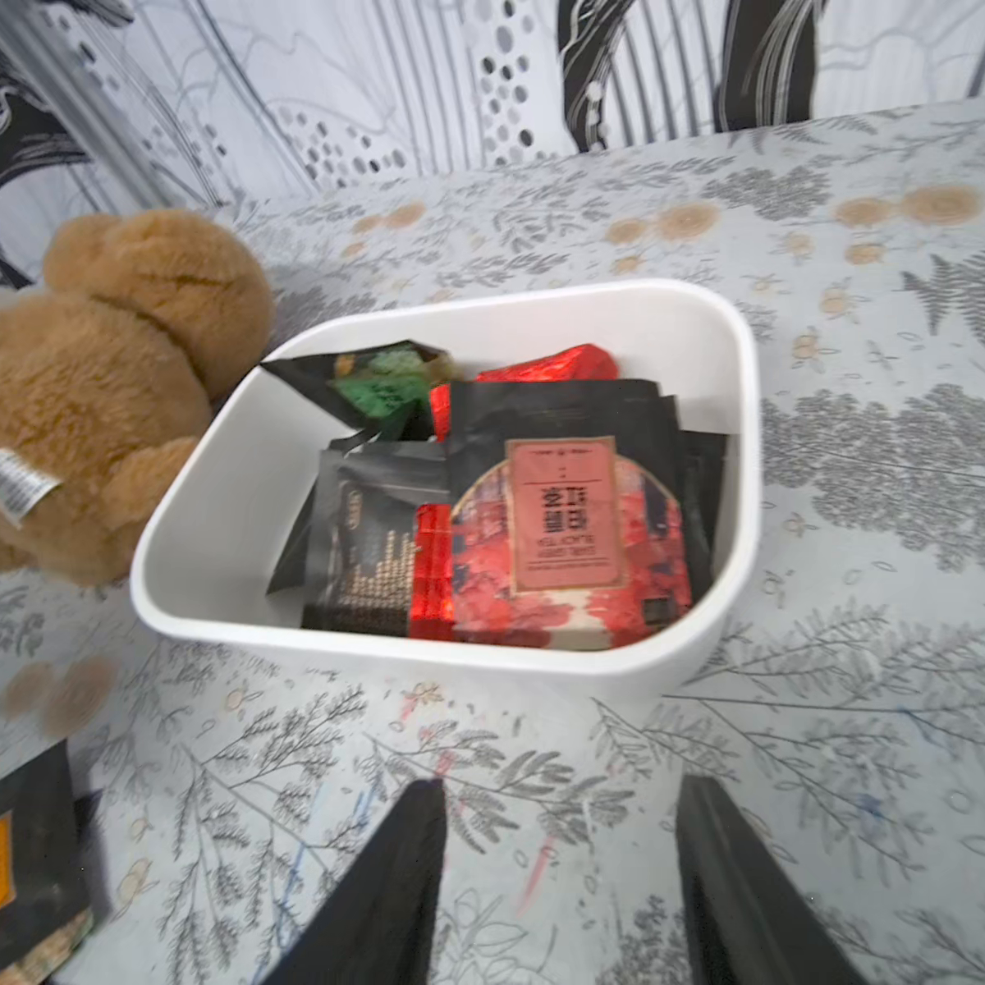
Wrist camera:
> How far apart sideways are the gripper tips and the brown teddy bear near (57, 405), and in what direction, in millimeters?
Approximately 230mm to the left.
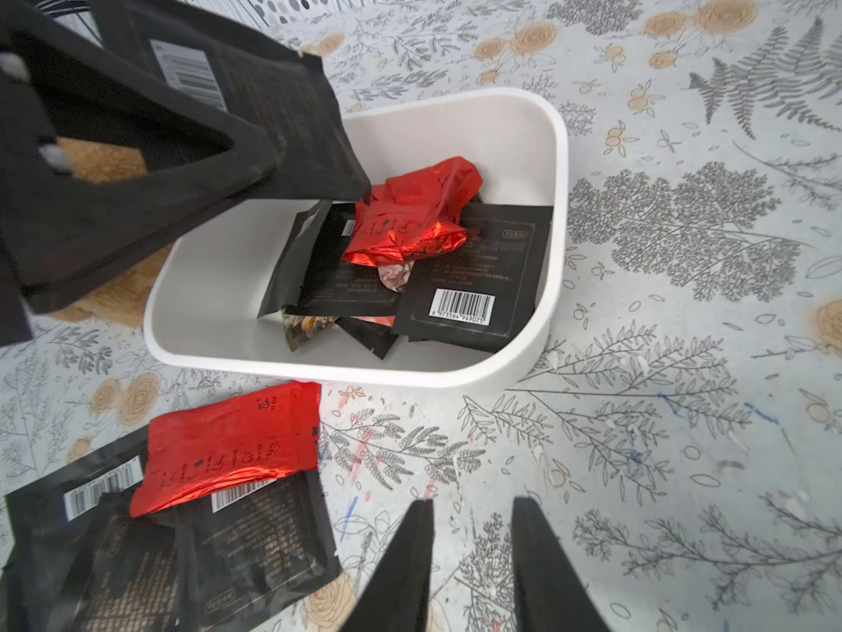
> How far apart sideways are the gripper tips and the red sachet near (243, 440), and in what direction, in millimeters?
Approximately 133mm to the left.
